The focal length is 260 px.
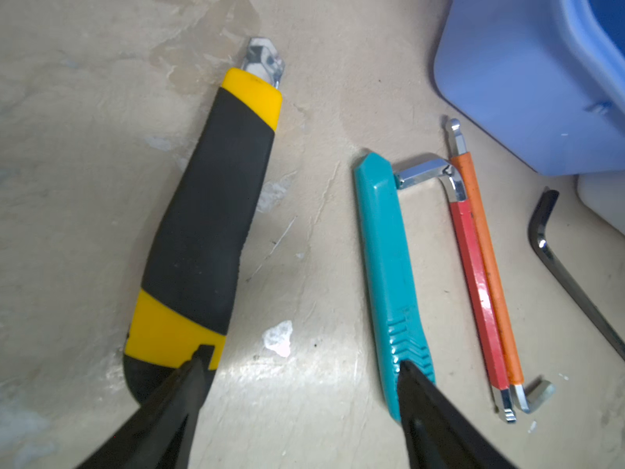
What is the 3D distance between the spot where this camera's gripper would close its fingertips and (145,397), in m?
0.06

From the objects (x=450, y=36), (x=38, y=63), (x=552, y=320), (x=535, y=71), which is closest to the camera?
(x=38, y=63)

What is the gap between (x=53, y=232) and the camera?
3.96 inches

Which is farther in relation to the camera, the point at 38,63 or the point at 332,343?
the point at 332,343

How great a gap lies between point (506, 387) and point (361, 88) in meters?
0.21

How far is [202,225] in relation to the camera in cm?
10.7

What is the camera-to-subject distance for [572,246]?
23.4 centimetres

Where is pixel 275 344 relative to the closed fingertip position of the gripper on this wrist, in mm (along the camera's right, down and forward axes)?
(-14, 5, 42)

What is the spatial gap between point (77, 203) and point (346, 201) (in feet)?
0.41

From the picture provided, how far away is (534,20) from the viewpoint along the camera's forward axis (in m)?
0.11

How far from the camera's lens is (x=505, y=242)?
7.98 inches

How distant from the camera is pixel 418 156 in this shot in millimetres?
170

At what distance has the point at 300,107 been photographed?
139 millimetres

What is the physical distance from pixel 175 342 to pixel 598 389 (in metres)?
0.35

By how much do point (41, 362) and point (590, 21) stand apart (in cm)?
24.9

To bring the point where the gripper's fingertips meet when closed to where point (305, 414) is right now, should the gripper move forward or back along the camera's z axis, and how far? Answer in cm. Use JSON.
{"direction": "forward", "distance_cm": 5.0}

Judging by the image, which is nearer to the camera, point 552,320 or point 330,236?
point 330,236

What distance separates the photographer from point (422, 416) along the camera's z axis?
81mm

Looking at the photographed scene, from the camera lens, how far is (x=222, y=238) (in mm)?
110

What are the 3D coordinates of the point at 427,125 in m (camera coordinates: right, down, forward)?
(0.074, -0.067, 0.172)

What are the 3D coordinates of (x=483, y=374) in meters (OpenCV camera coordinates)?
(0.121, 0.093, 0.197)

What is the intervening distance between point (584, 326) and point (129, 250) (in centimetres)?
34.9

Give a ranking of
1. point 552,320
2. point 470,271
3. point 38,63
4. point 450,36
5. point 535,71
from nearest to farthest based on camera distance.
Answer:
point 38,63 < point 535,71 < point 450,36 < point 470,271 < point 552,320

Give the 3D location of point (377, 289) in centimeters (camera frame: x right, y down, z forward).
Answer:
(3.6, 2.8, 14.9)

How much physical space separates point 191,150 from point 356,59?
10.6 cm

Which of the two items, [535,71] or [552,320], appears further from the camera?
[552,320]

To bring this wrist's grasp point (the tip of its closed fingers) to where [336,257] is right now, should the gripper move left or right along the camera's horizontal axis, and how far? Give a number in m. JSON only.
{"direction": "right", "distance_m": 0.019}
